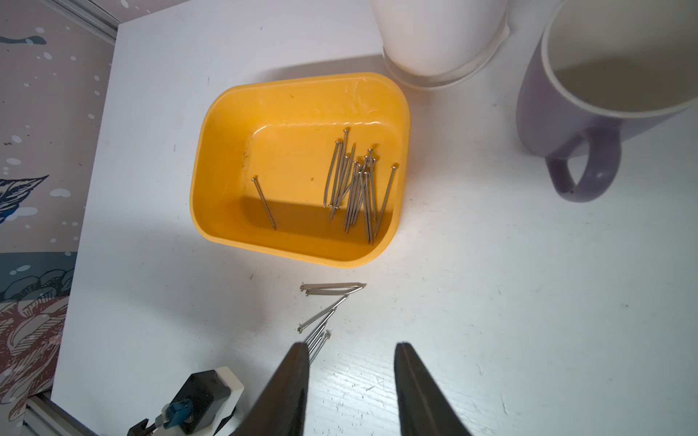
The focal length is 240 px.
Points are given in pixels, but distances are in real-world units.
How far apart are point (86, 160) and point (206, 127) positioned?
1.460 ft

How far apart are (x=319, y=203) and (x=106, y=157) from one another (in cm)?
47.3

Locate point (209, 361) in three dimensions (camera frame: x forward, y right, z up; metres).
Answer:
(0.330, -0.188, -0.184)

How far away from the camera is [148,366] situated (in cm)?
37.1

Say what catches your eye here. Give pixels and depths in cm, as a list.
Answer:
- white cutlery holder [438,37]: 19.3 cm
- purple mug [566,113]: 14.1 cm
- yellow storage box [205,150]: 28.9 cm

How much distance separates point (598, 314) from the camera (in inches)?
7.79

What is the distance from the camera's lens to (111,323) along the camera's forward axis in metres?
0.413

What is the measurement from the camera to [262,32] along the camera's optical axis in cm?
35.9

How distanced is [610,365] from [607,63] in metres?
0.216

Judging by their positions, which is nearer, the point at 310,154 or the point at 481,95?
the point at 481,95

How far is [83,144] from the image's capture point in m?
0.505

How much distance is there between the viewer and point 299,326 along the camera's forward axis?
0.289 metres

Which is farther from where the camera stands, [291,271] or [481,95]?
[291,271]

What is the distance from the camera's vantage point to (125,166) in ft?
1.460

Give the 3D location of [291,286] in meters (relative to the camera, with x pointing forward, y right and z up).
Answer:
(0.298, -0.070, -0.081)

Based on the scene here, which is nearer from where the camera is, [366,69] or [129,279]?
[366,69]

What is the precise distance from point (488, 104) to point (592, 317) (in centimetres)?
19.5

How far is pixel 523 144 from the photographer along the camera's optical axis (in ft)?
0.728
